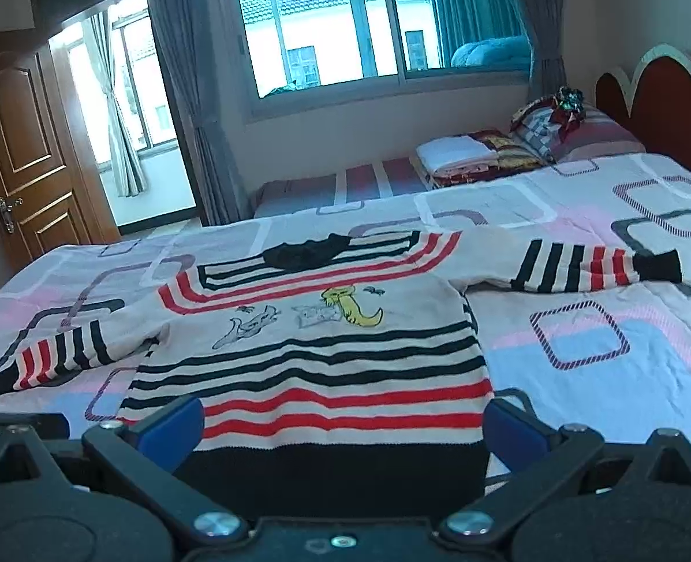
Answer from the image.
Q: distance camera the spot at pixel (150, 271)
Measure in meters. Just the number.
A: 0.808
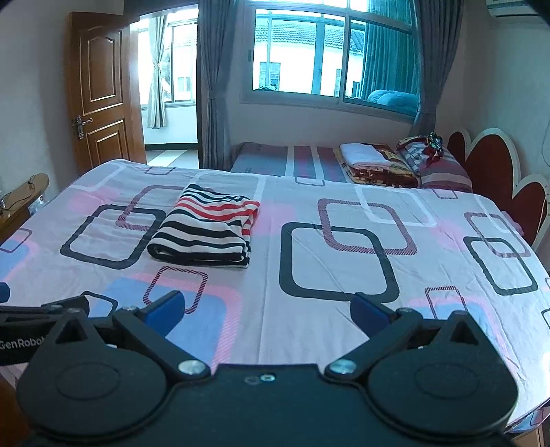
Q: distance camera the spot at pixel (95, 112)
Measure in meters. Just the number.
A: 1.568
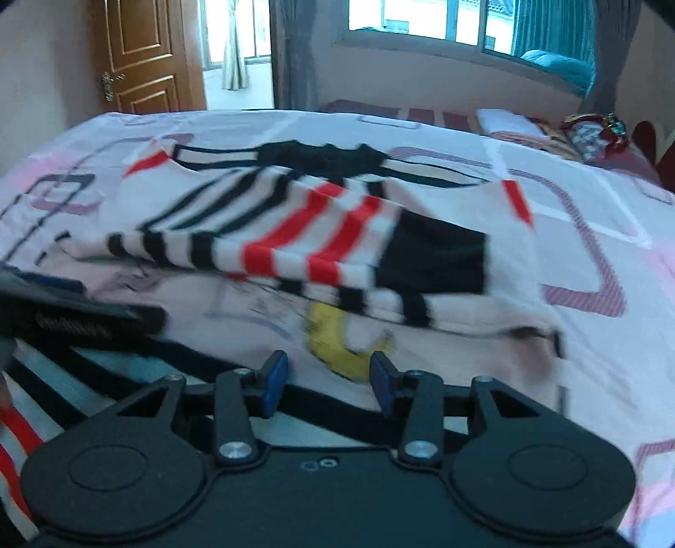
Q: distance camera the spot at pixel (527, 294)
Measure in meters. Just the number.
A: 0.173
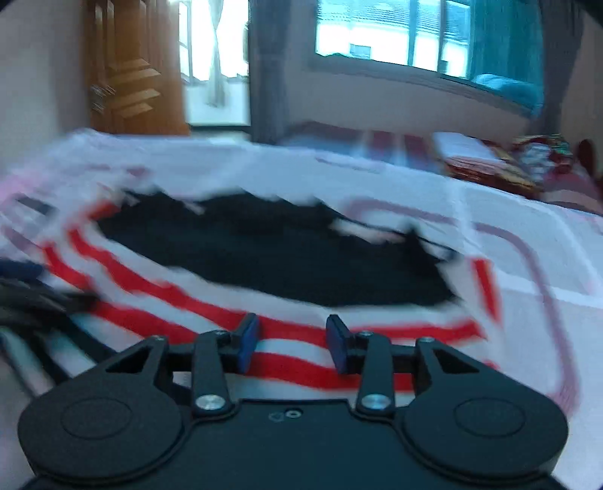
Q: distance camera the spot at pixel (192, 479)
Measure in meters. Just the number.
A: 0.035
